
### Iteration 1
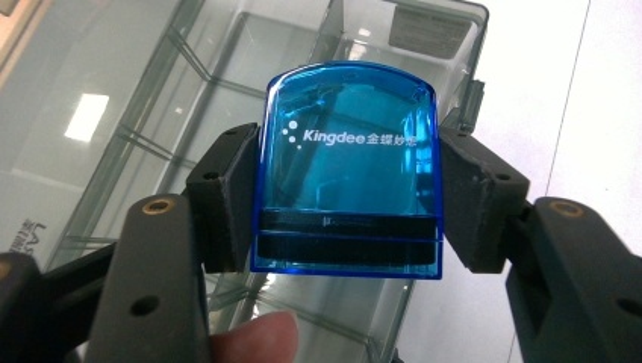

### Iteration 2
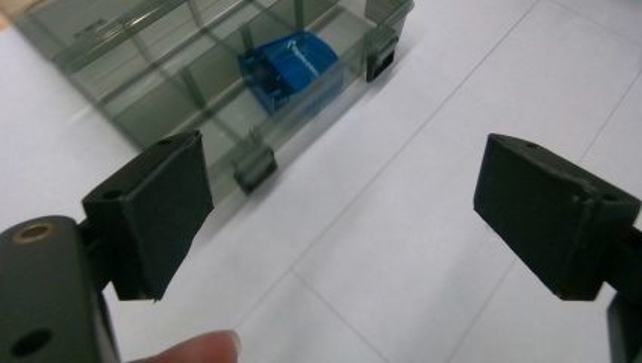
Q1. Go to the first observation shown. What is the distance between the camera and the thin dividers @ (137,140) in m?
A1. Around 0.168 m

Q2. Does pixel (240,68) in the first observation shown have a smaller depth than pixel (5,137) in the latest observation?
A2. Yes

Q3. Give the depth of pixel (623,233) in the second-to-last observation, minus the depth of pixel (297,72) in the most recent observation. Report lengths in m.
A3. -0.066 m

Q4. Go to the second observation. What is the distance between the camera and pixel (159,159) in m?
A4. Around 0.079 m

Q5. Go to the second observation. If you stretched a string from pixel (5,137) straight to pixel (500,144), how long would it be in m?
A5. Around 0.297 m

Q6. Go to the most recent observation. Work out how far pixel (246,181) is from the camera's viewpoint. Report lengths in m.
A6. Around 0.188 m

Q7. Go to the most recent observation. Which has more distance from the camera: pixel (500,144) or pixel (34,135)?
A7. Pixel (34,135)

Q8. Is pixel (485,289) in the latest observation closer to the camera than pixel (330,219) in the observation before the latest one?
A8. No

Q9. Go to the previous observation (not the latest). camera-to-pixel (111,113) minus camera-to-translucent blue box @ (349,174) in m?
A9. Around 0.090 m

